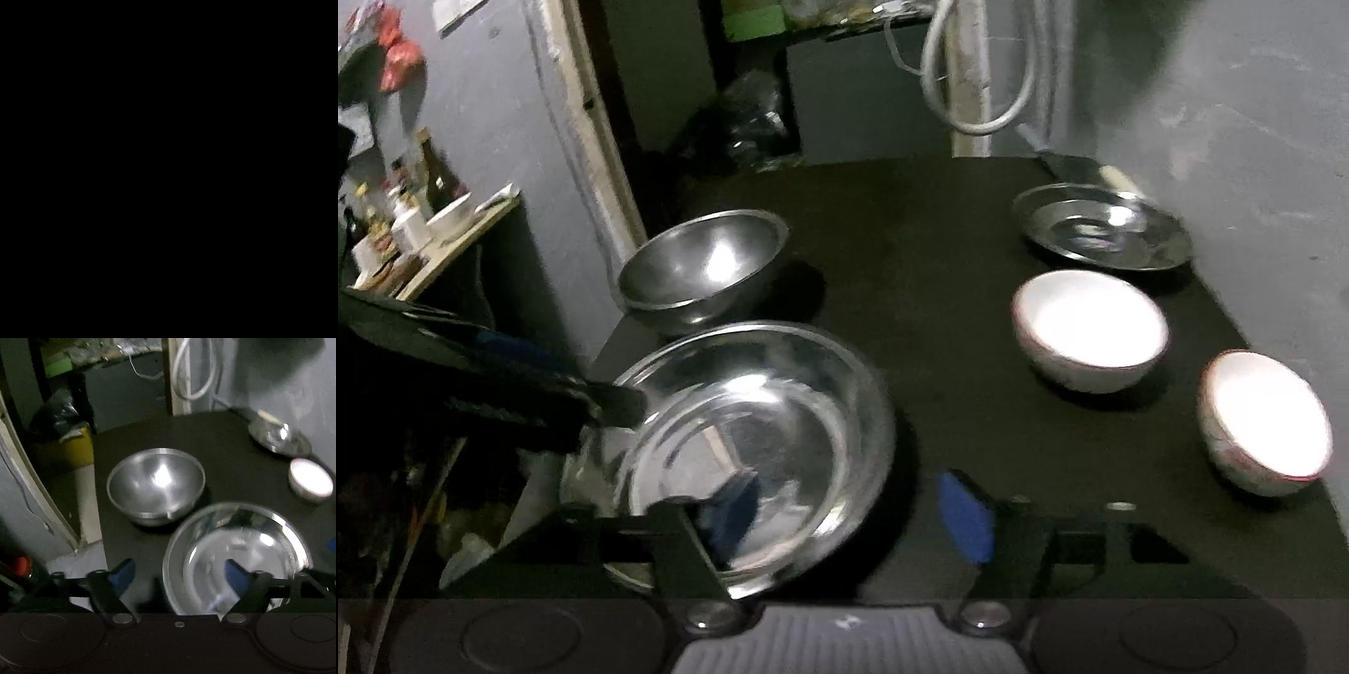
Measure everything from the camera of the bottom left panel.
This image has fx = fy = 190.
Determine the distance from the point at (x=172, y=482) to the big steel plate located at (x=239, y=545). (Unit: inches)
about 5 in

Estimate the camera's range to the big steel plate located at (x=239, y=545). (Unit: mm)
about 198 mm

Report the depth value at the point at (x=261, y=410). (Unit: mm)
about 490 mm

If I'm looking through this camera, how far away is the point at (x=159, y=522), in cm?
about 23 cm

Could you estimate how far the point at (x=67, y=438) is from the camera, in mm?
about 1396 mm

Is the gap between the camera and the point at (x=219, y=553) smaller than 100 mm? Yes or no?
no

